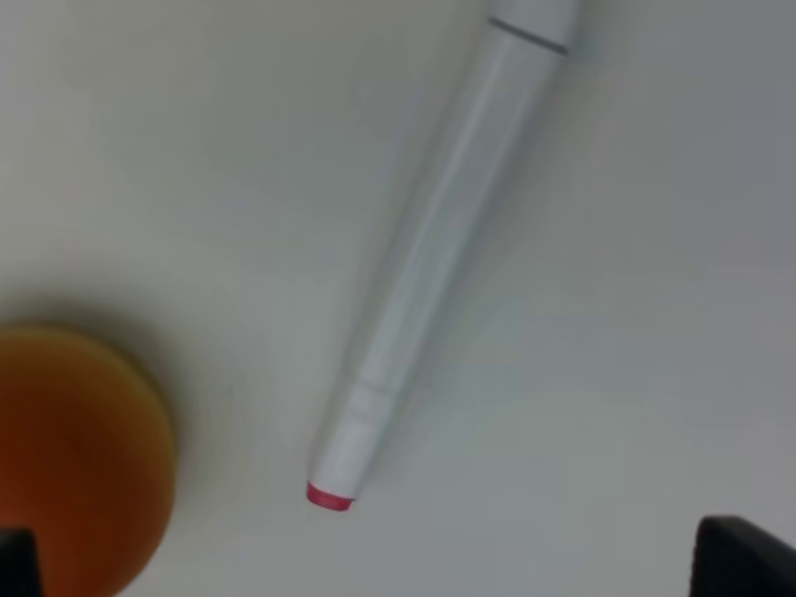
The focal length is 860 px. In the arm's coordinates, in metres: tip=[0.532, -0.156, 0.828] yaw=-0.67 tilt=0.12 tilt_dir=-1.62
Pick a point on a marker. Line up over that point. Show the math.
Marker: at (435, 272)
Where the gripper would land: (325, 270)
Error right in the image: about 0.026 m
Error up in the image: about 0.003 m
Image right, in the arm's axes = (cos(yaw), sin(yaw)) = (cos(-0.67), sin(-0.67)) = (0.784, -0.621)
Image up, in the arm's axes = (-sin(yaw), cos(yaw)) = (0.621, 0.784)
Move = error right * image right + error up * image up = 0.026 * (0.784, -0.621) + 0.003 * (0.621, 0.784) = (0.022, -0.014) m
New position = tip + move = (0.532, -0.156) + (0.022, -0.014) = (0.554, -0.170) m
Length of the move = sqrt(0.022^2 + (-0.014)^2) = 0.026 m
Lined up before moving (within 0.02 m)? 0.026 >= 0.02, so no
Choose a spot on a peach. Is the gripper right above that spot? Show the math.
Peach: at (22, 463)
Where the gripper would land: (325, 270)
Error right in the image: about -0.065 m
Error up in the image: about -0.018 m
Image right, in the arm's axes = (cos(yaw), sin(yaw)) = (cos(-0.67), sin(-0.67)) = (0.784, -0.621)
Image up, in the arm's axes = (-sin(yaw), cos(yaw)) = (0.621, 0.784)
Move = error right * image right + error up * image up = -0.065 * (0.784, -0.621) + (-0.018) * (0.621, 0.784) = (-0.062, 0.026) m
New position = tip + move = (0.532, -0.156) + (-0.062, 0.026) = (0.470, -0.130) m
Length of the move = sqrt((-0.062)^2 + 0.026^2) = 0.067 m
Lined up (within 0.02 m)? 0.067 >= 0.02, so no
